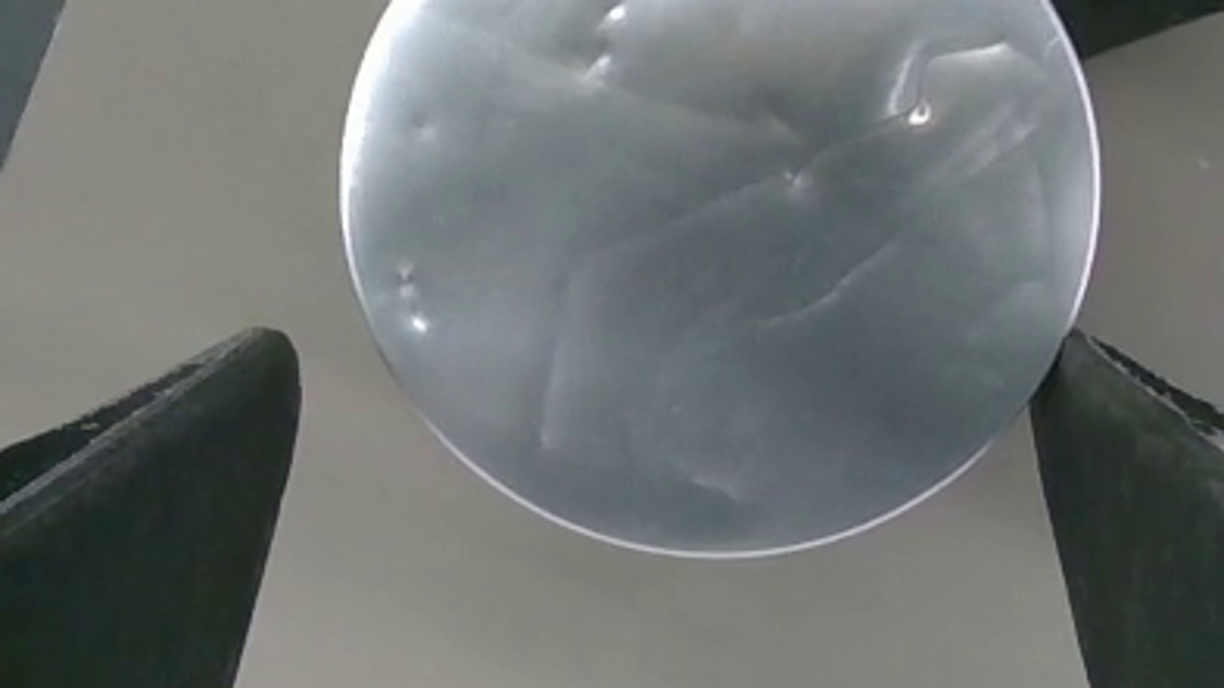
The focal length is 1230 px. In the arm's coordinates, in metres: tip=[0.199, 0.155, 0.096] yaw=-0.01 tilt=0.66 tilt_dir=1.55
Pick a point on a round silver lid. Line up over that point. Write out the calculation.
Round silver lid: at (721, 147)
Spot straight below the gripper: (657, 362)
Error right in the image ≈ 0.007 m
Error up in the image ≈ 0.028 m
Image right, in the arm's axes = (cos(yaw), sin(yaw)) = (cos(-0.01), sin(-0.01)) = (1.000, -0.010)
Image up, in the arm's axes = (-sin(yaw), cos(yaw)) = (0.010, 1.000)
Move = error right * image right + error up * image up = 0.007 * (1.000, -0.010) + 0.028 * (0.010, 1.000) = (0.007, 0.028) m
Target = tip + move = (0.199, 0.155) + (0.007, 0.028) = (0.206, 0.183) m
Distance to move = sqrt(0.007^2 + 0.028^2) = 0.029 m
Lined up to begin with (within 0.02 m)? 0.029 >= 0.02, so no
